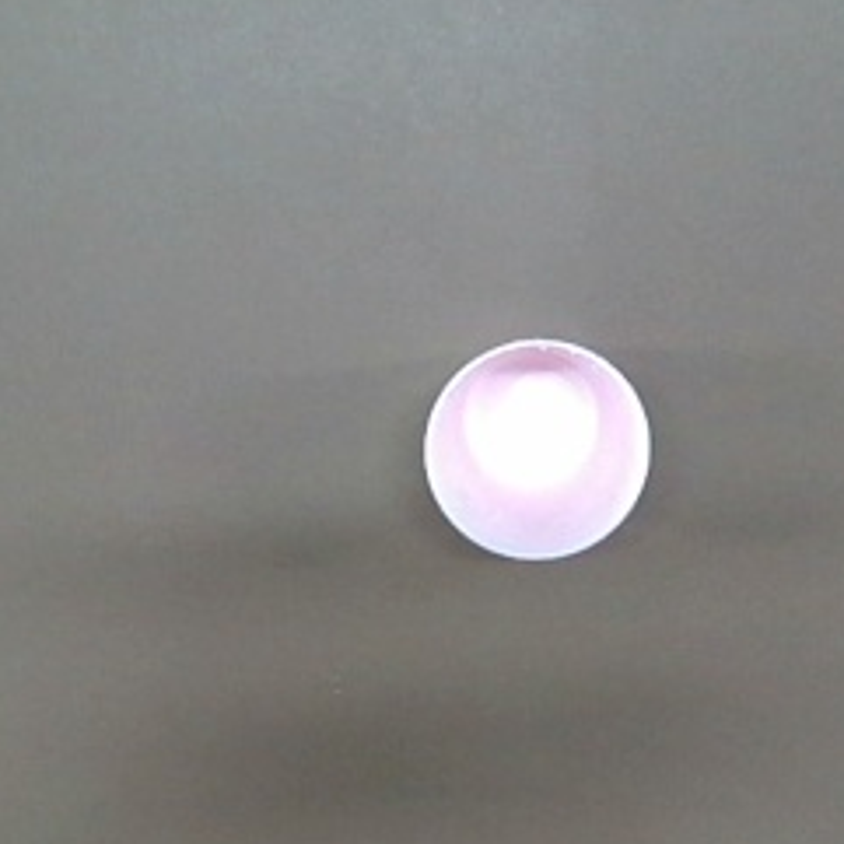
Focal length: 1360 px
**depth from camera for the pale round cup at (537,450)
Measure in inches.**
20.3 in.

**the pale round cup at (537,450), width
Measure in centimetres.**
8.0 cm.

